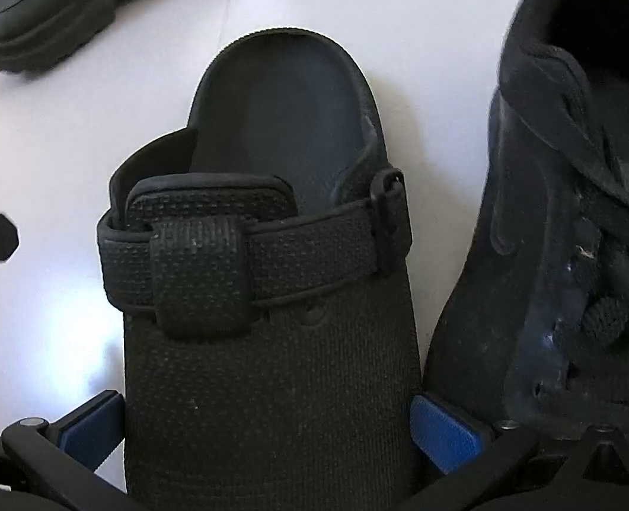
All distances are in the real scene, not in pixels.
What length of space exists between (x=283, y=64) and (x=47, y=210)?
0.185 metres

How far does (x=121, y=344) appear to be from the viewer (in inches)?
8.40

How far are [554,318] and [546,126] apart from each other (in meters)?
0.059

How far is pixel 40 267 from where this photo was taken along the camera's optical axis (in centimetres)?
24.1

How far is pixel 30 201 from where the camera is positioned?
26.4cm

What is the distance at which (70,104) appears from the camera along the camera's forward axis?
292mm

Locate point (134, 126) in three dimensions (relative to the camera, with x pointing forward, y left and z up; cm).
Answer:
(26.7, 11.7, 8.8)

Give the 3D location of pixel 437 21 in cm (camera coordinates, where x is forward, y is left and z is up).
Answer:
(26.1, -8.6, 16.0)

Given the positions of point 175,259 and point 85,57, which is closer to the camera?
point 175,259

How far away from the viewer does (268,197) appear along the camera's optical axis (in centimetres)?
10.7

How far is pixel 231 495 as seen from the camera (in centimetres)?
10.2

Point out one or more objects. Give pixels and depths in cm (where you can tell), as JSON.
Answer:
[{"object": "black textured clog", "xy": [271, 270], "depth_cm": 10.6}, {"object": "black lace-up sneaker", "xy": [598, 222]}]

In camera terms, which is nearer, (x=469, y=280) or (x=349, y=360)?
(x=349, y=360)

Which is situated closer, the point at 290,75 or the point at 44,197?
the point at 290,75

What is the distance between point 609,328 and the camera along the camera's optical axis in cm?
10.7

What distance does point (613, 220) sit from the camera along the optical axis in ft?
0.337

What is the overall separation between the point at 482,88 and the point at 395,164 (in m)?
0.080

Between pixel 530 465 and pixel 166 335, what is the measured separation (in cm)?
9.3
